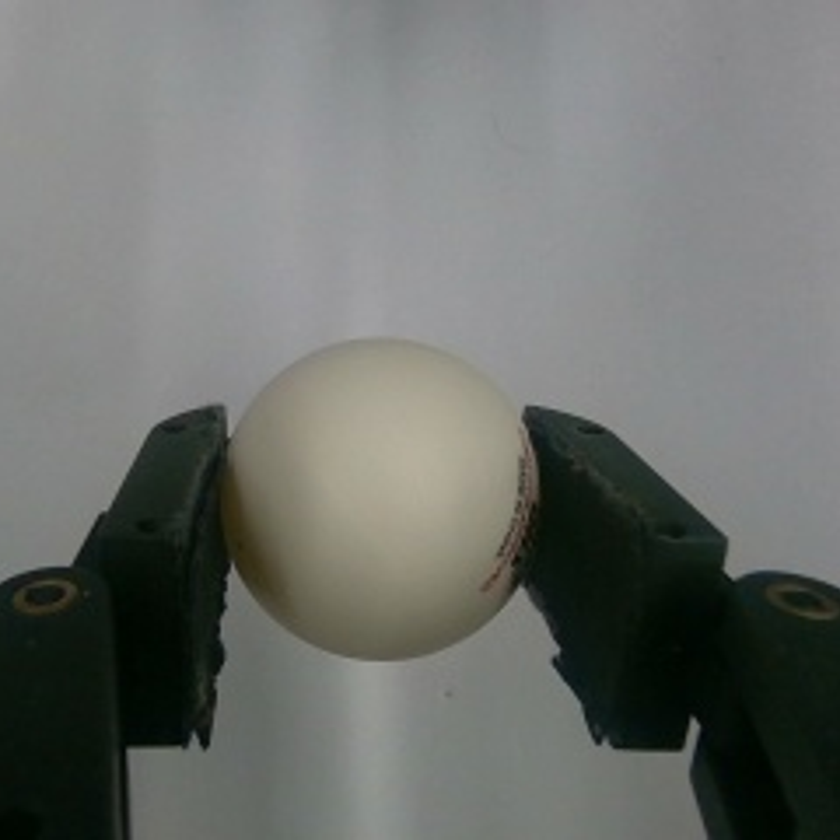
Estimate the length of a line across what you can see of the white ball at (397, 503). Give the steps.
Real size ≈ 3.2 cm
Edge pixels: (228, 462), (524, 534)
Size in pixels = sqrt((524 - 228)^2 + (534 - 462)^2) = 305 px
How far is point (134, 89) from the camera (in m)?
0.200
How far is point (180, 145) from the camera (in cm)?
19.7
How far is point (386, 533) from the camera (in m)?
0.071
